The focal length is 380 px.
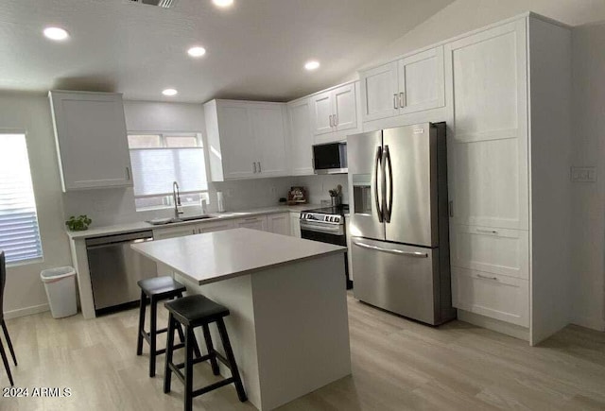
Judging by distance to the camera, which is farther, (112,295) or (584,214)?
(112,295)

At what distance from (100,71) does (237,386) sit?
10.7 ft

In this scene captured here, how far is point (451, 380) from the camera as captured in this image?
7.98ft

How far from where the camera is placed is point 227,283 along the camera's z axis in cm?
243

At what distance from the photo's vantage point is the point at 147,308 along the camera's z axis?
4.25 m

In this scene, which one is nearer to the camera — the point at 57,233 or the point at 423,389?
the point at 423,389

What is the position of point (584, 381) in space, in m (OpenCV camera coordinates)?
(1.72, 1.07, 2.33)

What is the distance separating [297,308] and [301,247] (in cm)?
43

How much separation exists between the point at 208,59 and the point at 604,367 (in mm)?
4107

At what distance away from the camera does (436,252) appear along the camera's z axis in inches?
125

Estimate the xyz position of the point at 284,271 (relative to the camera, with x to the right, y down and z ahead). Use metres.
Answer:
(-0.11, 0.40, 2.29)

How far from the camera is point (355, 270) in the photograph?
3.90 metres

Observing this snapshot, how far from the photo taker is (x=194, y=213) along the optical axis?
5.18m

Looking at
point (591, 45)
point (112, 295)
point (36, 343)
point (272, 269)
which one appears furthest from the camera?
point (112, 295)

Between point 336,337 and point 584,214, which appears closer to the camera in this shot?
point 336,337

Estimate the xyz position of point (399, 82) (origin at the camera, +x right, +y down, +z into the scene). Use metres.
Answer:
(0.87, -1.11, 3.44)

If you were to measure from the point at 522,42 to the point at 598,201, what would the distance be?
4.46ft

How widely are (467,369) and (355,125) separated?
107 inches

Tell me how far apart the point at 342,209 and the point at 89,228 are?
9.65 ft

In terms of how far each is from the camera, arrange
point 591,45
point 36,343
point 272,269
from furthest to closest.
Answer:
point 36,343 > point 591,45 > point 272,269

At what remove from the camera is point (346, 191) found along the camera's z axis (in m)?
5.03

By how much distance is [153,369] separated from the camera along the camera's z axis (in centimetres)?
276

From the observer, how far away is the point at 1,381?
2785mm
